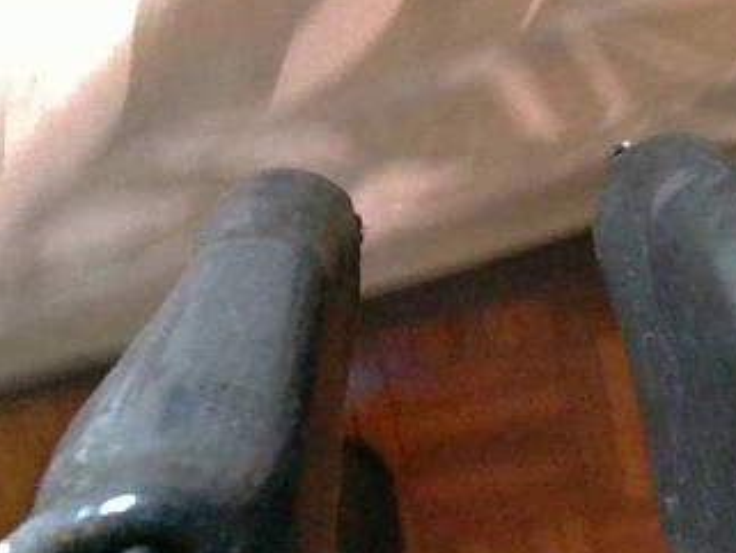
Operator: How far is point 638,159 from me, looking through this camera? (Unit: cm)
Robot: approx. 9.9 cm
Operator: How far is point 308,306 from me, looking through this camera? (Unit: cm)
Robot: approx. 7.0 cm
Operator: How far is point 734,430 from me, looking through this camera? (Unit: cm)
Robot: approx. 6.1 cm
